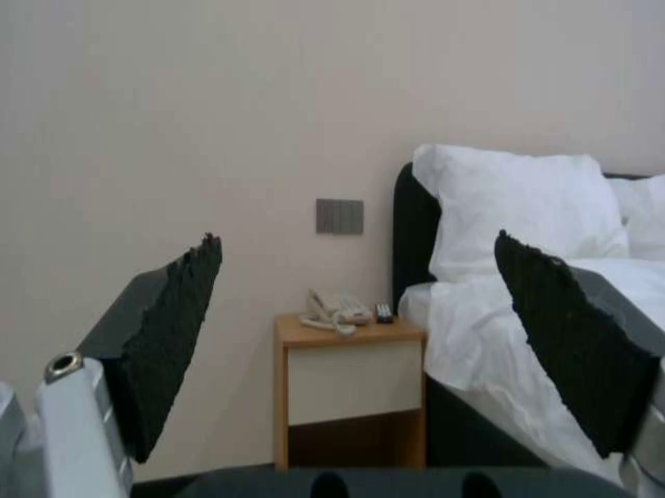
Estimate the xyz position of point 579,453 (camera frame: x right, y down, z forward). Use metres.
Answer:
(0.352, 0.220, 0.480)

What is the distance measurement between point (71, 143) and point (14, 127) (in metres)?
0.140

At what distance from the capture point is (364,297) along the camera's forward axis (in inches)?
48.41

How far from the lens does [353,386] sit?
34.63 inches

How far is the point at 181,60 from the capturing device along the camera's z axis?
3.455 ft

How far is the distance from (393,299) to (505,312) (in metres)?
0.524

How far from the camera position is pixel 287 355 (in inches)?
32.90

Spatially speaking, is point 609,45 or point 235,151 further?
point 609,45

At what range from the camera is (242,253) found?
1.120 m

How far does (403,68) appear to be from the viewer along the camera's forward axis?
4.055ft

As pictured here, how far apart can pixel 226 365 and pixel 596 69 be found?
5.758 feet

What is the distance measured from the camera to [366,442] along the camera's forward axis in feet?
3.745

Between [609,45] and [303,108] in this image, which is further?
[609,45]

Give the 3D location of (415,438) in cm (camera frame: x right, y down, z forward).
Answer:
(23.3, 40.6, 95.8)

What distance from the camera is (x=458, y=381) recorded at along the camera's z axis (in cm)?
75.1

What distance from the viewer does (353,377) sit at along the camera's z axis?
2.882ft

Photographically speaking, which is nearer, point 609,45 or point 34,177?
point 34,177

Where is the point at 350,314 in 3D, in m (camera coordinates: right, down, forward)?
(0.045, 0.138, 0.949)

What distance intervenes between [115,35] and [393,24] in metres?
0.906

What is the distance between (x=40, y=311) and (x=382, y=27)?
50.77 inches

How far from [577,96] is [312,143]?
1.163m
